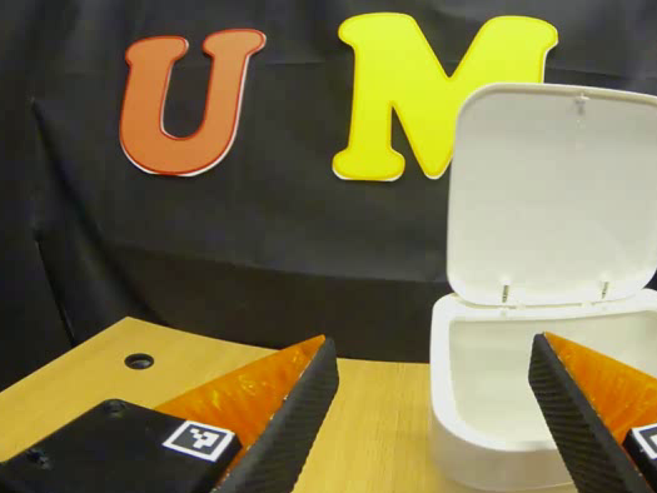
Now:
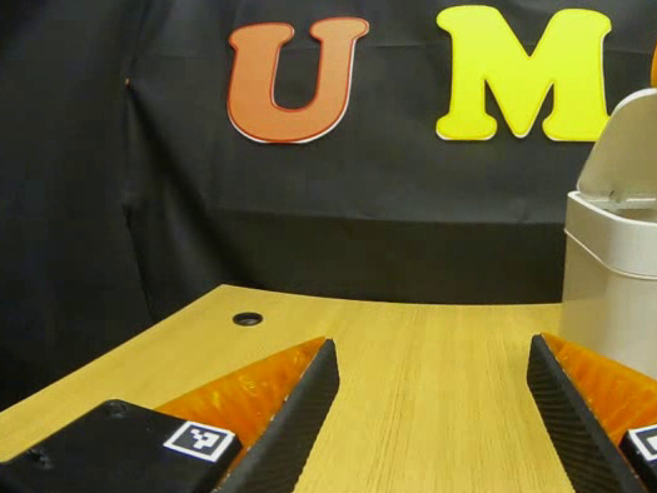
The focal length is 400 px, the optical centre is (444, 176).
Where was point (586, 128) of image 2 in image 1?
hidden
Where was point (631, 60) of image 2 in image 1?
hidden
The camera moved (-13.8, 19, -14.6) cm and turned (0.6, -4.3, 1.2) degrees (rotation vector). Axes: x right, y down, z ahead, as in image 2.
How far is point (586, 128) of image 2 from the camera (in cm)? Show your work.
In image 1: hidden, so can't triangulate
Depth ~ 72.6 cm
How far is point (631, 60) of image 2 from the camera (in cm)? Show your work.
In image 1: hidden, so can't triangulate
Depth ~ 73.5 cm
